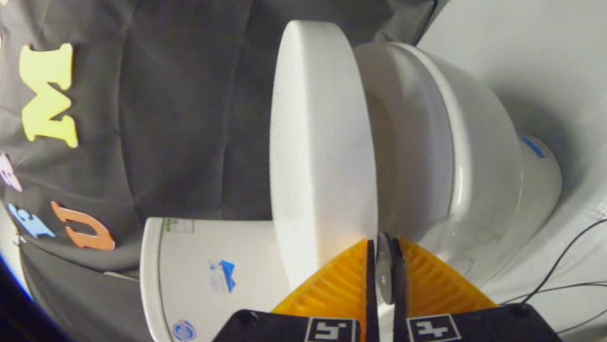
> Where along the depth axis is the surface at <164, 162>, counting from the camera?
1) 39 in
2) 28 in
1) 39 in
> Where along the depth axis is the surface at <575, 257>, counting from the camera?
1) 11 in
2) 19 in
1) 11 in
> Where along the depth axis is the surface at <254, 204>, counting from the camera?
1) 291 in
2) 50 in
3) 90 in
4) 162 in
2) 50 in
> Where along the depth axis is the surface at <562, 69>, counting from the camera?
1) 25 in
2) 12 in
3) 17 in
2) 12 in
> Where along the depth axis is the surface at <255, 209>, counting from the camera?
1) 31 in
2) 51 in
2) 51 in
